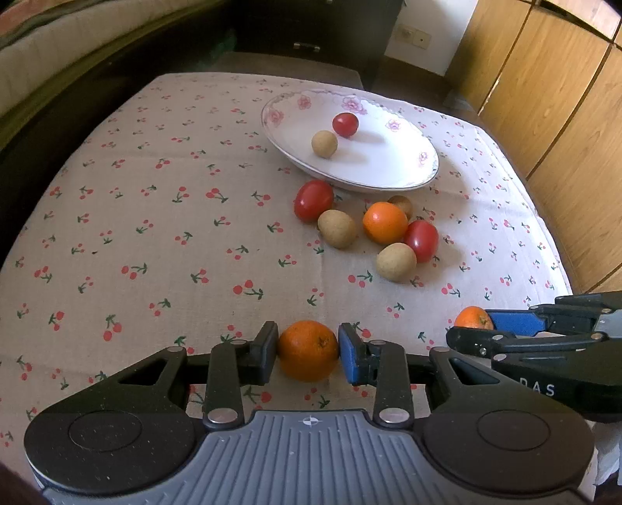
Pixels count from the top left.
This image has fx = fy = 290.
If the robot picked up the smaller orange at column 470, row 317, would it need to carry it left or right to reach the dark dresser?
Left.
Relative to the dark dresser, is the cherry tomato at column 345, row 124 farther from or closer to the camera?
Closer.
In the photo, does the smaller orange at column 470, row 317 lie right or left of the cherry tomato at column 345, row 124?
Right.
If someone dragged the white flowered plate at column 408, row 171 to the dark dresser, would that drag bring the object closer to the camera or farther from it?
Farther.
